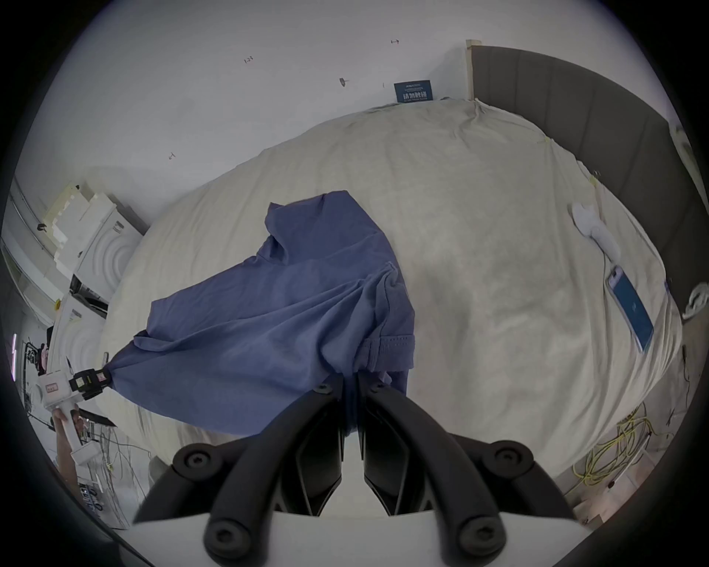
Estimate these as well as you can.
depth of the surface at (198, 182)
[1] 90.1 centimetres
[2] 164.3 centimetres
[1] 90.1 centimetres
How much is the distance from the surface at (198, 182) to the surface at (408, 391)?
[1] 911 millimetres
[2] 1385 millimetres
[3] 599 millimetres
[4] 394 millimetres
[2] 1385 millimetres
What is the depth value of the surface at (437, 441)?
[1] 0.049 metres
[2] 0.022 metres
[1] 0.049 metres
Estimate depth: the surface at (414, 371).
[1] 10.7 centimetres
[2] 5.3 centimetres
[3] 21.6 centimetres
[3] 21.6 centimetres
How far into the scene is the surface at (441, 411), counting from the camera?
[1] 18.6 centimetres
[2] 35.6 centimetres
[1] 18.6 centimetres
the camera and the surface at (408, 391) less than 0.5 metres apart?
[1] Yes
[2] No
[1] Yes
